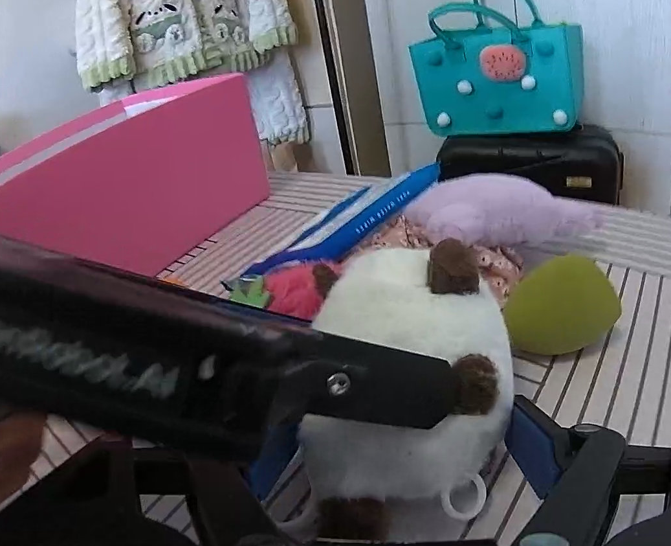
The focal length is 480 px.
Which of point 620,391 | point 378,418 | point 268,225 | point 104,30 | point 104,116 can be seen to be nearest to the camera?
point 378,418

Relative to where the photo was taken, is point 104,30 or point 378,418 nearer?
point 378,418

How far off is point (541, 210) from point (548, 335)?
71 millimetres

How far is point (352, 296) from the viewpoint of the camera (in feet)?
0.42

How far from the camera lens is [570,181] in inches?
30.80

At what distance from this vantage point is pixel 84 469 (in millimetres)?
75

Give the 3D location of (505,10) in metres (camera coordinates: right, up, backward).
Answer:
(0.340, 0.564, -0.869)

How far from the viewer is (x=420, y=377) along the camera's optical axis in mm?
107

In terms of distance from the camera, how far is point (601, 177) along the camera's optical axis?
755 millimetres

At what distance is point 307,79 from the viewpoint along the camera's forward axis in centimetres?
132.9

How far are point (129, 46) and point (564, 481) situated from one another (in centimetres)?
114.0

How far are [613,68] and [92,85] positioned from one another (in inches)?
43.84

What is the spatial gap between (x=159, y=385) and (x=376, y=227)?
0.659 ft

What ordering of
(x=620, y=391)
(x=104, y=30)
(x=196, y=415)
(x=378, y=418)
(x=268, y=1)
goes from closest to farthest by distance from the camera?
1. (x=196, y=415)
2. (x=378, y=418)
3. (x=620, y=391)
4. (x=104, y=30)
5. (x=268, y=1)

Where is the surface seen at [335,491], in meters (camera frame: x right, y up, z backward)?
(-0.001, -0.058, -0.120)

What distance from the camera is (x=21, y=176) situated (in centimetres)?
23.3

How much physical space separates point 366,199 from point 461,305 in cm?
17.4

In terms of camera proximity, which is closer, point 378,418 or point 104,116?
point 378,418

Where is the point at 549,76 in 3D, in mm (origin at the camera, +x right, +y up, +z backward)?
(369, 358, -749)

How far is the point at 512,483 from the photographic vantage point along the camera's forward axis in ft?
0.47

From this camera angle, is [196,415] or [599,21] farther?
[599,21]

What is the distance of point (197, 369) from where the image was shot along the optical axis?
6.8cm

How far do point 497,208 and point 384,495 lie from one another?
146 mm
